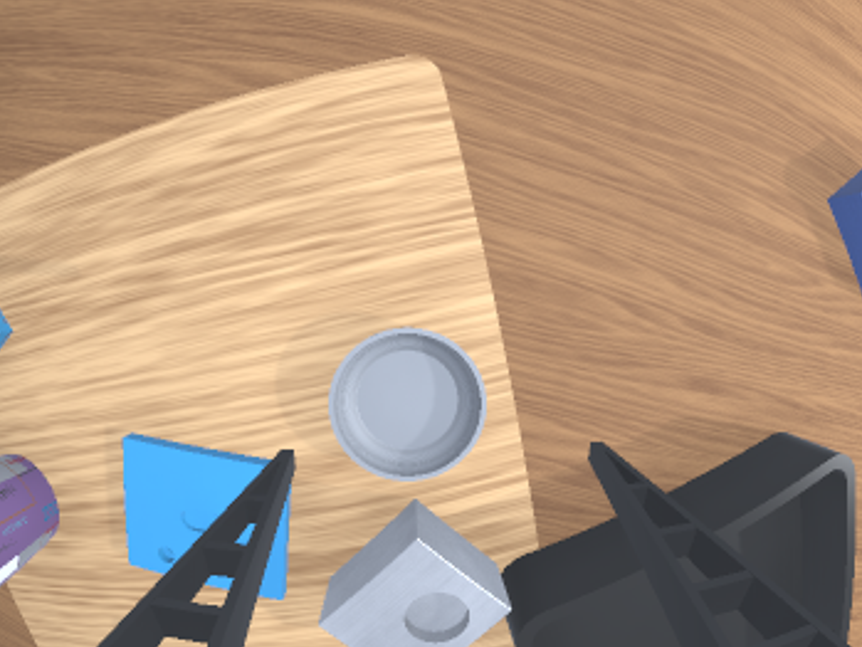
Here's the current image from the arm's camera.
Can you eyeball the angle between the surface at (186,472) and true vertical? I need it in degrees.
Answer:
about 90°
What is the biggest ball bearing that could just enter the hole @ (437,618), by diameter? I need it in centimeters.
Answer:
about 3.4 centimetres
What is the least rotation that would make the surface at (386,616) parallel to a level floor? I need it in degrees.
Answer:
about 0°
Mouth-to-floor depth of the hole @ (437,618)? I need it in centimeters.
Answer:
about 1.0 centimetres
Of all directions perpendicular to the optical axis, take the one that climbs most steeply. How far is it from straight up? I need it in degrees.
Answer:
about 85°
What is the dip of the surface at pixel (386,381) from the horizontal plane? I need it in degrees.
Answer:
about 0°
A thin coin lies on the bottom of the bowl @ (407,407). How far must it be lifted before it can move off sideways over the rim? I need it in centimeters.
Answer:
about 1.6 centimetres
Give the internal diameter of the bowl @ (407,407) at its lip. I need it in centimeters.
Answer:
about 7.6 centimetres
